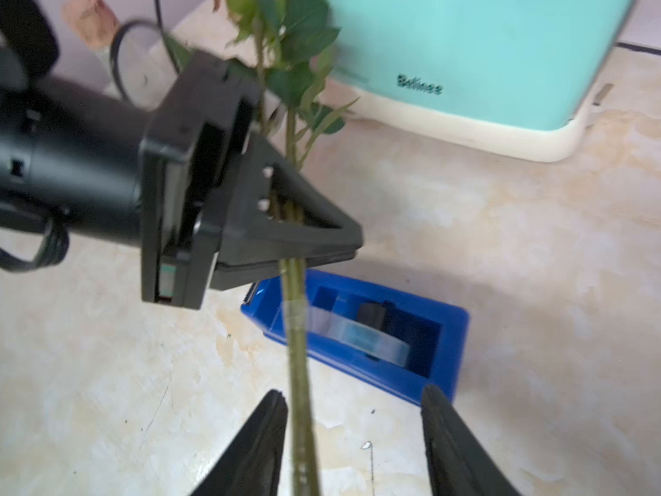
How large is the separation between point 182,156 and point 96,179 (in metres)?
0.042

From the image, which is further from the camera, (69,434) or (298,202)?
(69,434)

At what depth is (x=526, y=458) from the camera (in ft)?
0.630

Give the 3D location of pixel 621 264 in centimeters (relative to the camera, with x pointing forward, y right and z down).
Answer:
(22.2, 24.1, 1.3)

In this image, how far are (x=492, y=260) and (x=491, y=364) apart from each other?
0.081 meters

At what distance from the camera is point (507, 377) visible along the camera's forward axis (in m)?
0.212

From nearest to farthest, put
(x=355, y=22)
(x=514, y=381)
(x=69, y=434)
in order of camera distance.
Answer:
1. (x=514, y=381)
2. (x=355, y=22)
3. (x=69, y=434)

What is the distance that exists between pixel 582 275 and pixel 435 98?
0.626ft

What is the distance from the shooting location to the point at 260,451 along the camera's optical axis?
76 millimetres

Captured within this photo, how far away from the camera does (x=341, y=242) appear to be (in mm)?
156

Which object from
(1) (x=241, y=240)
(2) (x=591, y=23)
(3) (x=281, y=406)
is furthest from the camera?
(2) (x=591, y=23)

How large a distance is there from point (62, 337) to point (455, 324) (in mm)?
371

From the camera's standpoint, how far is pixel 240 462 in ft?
0.224

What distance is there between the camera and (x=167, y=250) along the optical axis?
0.415 ft

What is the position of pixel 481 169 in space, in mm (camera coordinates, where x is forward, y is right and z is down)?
(283, 154, -75)

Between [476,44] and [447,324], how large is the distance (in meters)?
0.191

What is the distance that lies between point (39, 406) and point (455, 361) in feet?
1.196

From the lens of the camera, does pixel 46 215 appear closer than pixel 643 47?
Yes

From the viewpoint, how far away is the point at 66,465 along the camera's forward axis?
10.36 inches

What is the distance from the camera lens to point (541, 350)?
213 millimetres

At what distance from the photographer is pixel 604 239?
0.761 feet

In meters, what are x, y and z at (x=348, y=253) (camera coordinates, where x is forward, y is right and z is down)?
(0.169, 0.011, 0.003)

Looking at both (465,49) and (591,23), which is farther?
(465,49)
